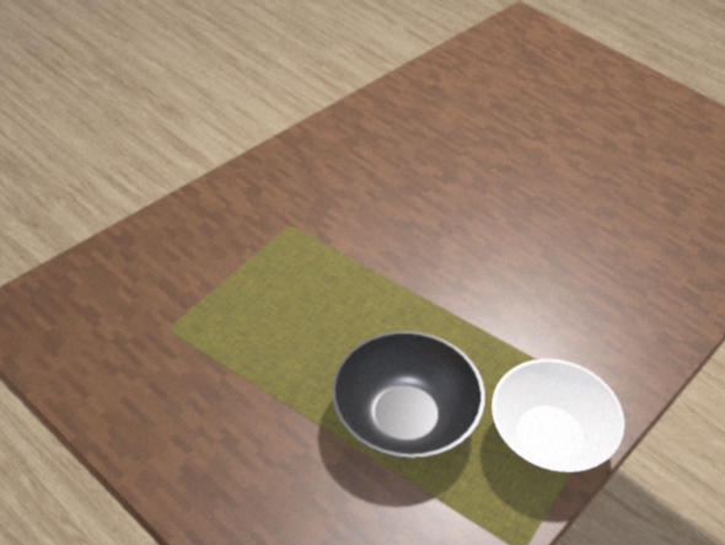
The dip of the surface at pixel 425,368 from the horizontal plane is 43 deg.
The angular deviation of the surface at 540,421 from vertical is 90 deg.
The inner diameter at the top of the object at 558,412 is 0.14 m.
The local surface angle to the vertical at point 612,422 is 33 deg.
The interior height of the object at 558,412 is 0.04 m.
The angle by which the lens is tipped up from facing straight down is 43 deg.
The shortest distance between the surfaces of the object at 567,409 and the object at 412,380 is 0.01 m.
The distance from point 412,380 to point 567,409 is 0.18 m.
